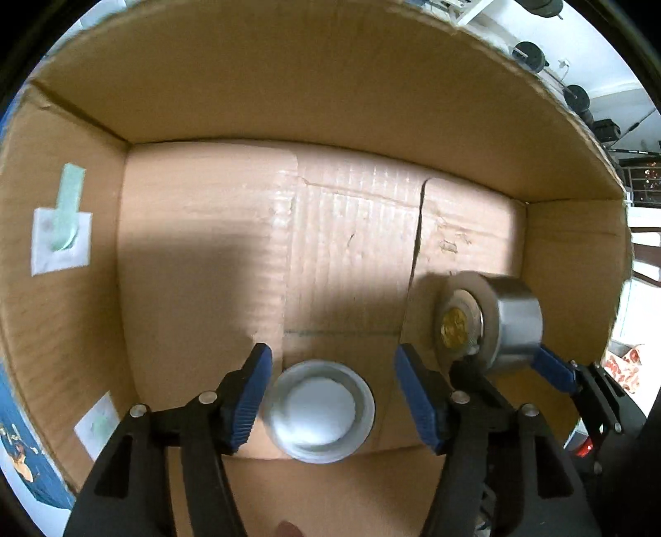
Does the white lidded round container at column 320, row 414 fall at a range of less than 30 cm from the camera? yes
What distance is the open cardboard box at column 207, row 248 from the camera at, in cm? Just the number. 13.4
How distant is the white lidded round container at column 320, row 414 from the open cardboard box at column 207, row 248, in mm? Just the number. 123
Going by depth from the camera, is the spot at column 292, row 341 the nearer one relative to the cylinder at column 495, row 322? no
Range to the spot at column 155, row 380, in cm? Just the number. 13.9
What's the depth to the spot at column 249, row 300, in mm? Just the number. 144
